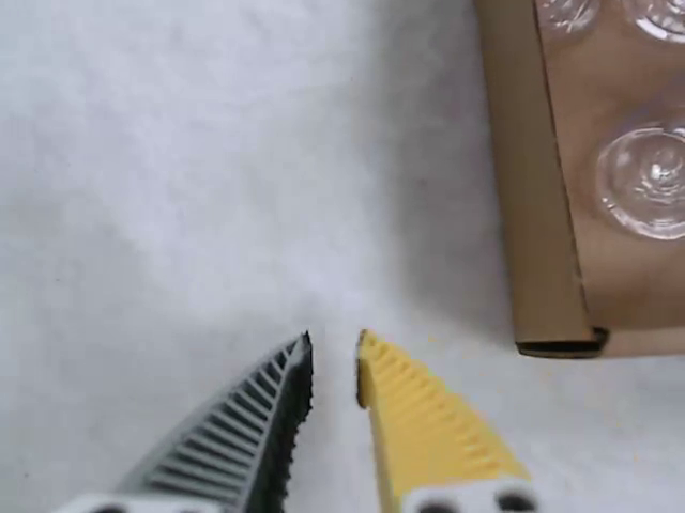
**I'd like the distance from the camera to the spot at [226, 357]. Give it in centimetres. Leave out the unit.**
15.1

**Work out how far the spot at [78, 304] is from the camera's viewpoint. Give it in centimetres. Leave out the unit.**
15.6

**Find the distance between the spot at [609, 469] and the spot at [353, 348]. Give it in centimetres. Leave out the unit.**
8.2

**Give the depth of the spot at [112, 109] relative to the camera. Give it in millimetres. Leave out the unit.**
170

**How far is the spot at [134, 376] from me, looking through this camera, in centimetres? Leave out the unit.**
15.1

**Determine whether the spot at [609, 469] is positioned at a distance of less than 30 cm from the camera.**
Yes.

